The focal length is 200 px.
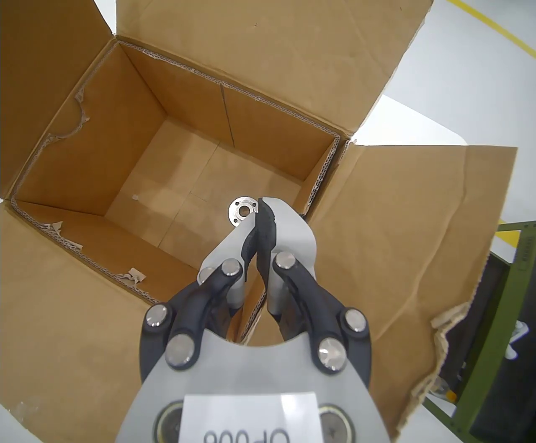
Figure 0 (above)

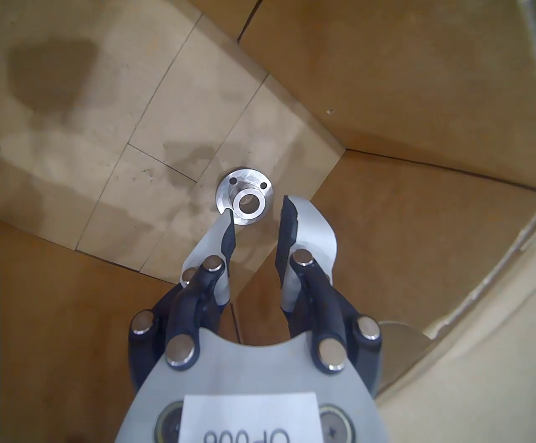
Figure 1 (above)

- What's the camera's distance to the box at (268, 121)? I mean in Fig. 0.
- 24.2 centimeters
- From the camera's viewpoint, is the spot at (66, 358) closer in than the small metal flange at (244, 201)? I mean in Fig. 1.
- yep
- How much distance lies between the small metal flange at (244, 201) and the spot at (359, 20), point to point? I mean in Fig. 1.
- 14.4 centimeters
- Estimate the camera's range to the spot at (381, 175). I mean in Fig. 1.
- 16.0 centimeters
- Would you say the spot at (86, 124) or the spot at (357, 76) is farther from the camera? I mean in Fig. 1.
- the spot at (86, 124)
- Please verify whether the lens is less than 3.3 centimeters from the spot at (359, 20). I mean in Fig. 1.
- nope
